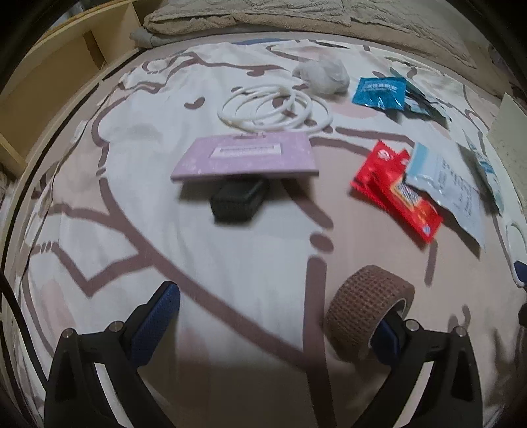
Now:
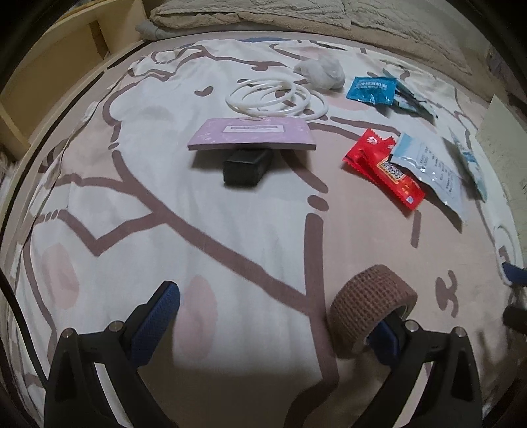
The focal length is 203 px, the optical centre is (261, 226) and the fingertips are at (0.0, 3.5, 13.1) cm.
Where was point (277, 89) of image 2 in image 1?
[275, 96]
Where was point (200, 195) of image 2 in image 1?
[188, 233]
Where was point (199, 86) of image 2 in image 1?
[190, 97]
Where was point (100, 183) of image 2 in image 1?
[89, 216]
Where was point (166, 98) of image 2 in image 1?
[156, 113]
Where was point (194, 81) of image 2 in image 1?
[185, 92]
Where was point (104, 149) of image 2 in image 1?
[93, 175]
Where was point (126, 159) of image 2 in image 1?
[113, 188]
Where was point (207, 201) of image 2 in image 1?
[195, 240]
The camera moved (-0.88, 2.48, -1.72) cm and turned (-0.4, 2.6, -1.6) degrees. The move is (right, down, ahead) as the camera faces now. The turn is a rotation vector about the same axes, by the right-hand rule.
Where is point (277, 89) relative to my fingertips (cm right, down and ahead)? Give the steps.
Same point in image 1: (275, 96)
Lens distortion: too large to triangulate
Depth by eye ≈ 20.5 cm
Right of the camera ≈ 2.0 cm
Down from the camera ≈ -16.7 cm
From the fingertips = (right, down, depth) - fingertips = (2.0, -16.7, 20.5) - (0.0, 3.5, 13.1) = (2.0, -20.2, 7.4) cm
Would closing now pinch that exact spot? no
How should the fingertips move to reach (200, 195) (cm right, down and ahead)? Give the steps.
Same point in image 1: (188, 233)
Lens distortion: small
Without the rotation = (188, 233) rotated by (0.4, -2.6, 1.6) degrees = (177, 229)
Disparity in y = 229 - 195 = 34 px
Pixels from centre = 229 - 226 = 3 px
Depth = (focal length · move down - pixels from centre · move ahead) / disparity = (203 · 2.48 - 3 · (-1.72)) / 34 = (503.44 - (-5.16)) / 34 = 508.6 / 34 = 15.0 cm
Right of the camera ≈ -4.7 cm
Down from the camera ≈ -2.4 cm
From the fingertips = (right, down, depth) - fingertips = (-4.7, -2.4, 15.0) - (0.0, 3.5, 13.1) = (-4.7, -5.9, 1.9) cm
Would closing now pinch that exact spot? no
